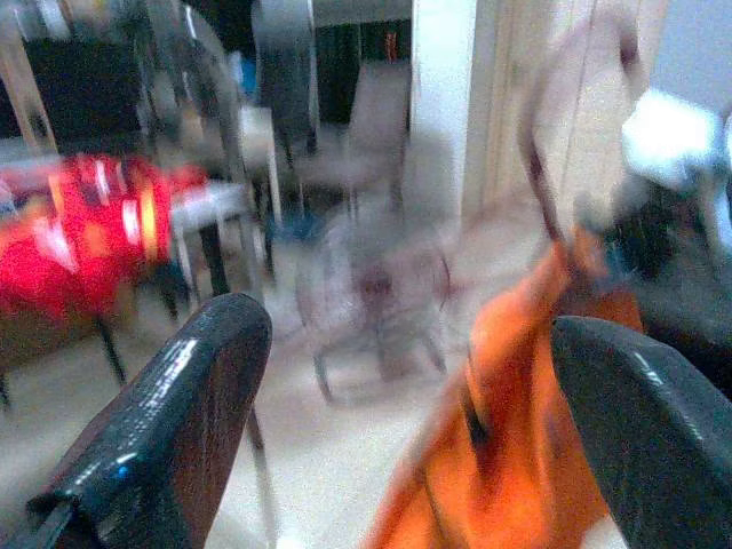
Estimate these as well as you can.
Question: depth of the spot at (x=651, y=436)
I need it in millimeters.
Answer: 70

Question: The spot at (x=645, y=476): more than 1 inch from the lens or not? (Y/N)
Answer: Y.

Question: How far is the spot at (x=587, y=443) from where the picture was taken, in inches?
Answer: 3.5

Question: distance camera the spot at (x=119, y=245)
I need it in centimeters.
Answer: 69.1

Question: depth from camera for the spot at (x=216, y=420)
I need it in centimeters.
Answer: 7.3

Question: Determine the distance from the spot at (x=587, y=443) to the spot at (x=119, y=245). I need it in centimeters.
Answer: 73.8

